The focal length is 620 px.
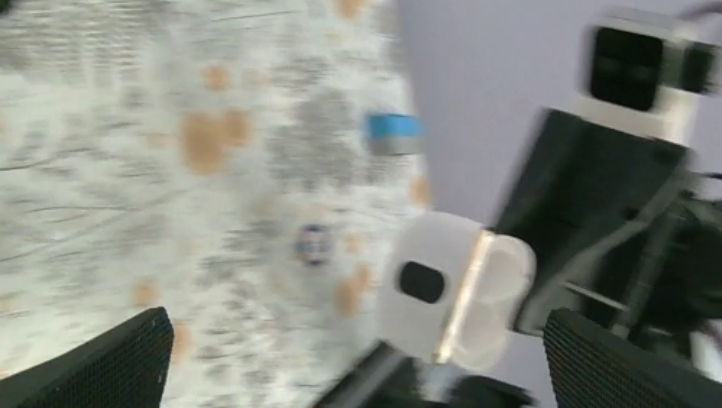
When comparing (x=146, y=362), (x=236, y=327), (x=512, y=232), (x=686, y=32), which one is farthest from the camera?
(x=236, y=327)

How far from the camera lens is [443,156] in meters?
0.84

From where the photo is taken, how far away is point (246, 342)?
0.47m

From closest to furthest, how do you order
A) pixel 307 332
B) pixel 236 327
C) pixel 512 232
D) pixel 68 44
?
pixel 512 232 < pixel 68 44 < pixel 236 327 < pixel 307 332

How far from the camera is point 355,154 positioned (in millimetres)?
646

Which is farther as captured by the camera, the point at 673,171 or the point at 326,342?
the point at 326,342

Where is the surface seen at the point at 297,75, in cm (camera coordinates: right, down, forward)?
(-5.7, -11.5, 57.0)

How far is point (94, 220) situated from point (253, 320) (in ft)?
0.51

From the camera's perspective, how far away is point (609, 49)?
30.4cm

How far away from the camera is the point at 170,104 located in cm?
43.1

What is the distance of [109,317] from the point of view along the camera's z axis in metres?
0.37

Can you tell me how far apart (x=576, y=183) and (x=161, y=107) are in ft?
0.90

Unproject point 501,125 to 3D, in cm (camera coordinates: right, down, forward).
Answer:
(17.8, -9.9, 79.3)

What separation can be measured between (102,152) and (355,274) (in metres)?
0.30

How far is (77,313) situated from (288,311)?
19.9 centimetres

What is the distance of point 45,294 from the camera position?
336 mm

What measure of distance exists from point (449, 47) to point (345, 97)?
0.730 ft

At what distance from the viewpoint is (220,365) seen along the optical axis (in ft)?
1.46

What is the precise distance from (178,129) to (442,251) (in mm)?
277

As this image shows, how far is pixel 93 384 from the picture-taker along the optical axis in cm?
10.4

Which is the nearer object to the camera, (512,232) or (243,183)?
(512,232)

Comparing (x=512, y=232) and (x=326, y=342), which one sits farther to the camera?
(x=326, y=342)

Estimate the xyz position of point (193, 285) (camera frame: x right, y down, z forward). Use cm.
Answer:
(-11.6, 5.7, 43.1)
